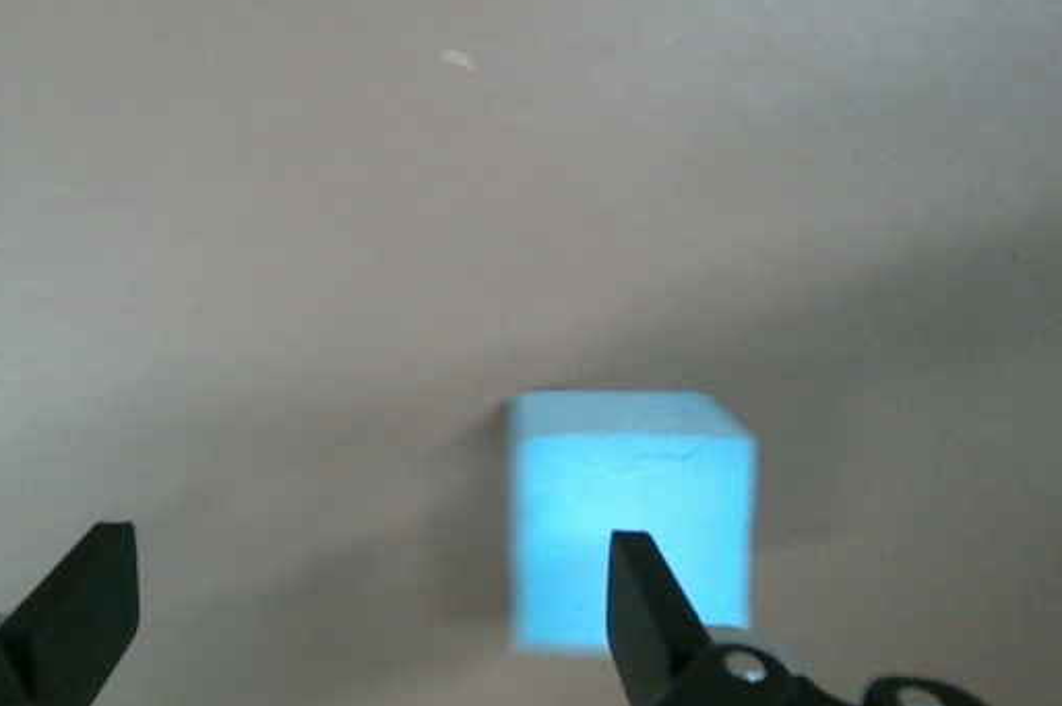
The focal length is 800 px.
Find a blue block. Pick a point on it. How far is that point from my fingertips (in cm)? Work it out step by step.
Where the fingertips would meet: pixel (373, 575), depth ≈ 16.4 cm
Blue block: pixel (604, 461), depth ≈ 22.2 cm
Ahead = object depth - fingertip depth = 22.2 - 16.4 = 5.8 cm
Right of the fingertips ≈ 6.0 cm
Down from the fingertips ≈ -1.0 cm
Total distance = sqrt(ahead^2 + right^2 + down^2) = sqrt(5.8^2 + 6.0^2 + (-1.0)^2) = 8.4 cm
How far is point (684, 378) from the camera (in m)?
0.273
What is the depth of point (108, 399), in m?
0.294
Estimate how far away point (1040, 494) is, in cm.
26.2
